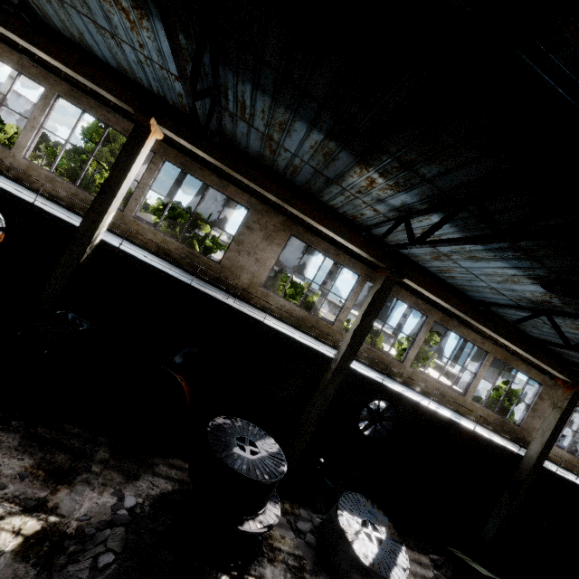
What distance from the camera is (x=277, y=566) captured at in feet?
20.9

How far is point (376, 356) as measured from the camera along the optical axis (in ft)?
45.0

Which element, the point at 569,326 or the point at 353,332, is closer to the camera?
the point at 353,332

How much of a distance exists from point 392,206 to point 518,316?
9.01m

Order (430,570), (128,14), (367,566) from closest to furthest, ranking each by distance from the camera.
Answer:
1. (367,566)
2. (128,14)
3. (430,570)

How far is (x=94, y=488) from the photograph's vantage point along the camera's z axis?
5.89 metres

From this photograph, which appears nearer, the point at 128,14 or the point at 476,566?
the point at 128,14

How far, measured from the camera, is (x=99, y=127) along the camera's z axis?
2536cm

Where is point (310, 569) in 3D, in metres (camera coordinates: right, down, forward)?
(0.49, 6.51, 6.73)

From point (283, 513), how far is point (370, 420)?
7229mm

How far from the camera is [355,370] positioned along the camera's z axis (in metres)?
10.8

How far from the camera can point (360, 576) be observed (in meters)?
6.55

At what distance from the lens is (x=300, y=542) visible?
7.34 meters

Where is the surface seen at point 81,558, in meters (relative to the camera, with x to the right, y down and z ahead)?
(-3.31, 4.29, 4.61)

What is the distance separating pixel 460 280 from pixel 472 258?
291 centimetres

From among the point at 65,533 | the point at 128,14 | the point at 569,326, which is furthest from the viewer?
the point at 569,326

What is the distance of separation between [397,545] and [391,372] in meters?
7.29

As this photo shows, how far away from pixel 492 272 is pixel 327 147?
7.50 m

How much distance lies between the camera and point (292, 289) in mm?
27406

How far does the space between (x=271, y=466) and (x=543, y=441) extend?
41.7ft

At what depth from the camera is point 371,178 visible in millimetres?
8734

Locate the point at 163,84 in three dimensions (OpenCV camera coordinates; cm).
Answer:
(-432, -702, 991)

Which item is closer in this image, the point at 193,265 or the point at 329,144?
the point at 329,144
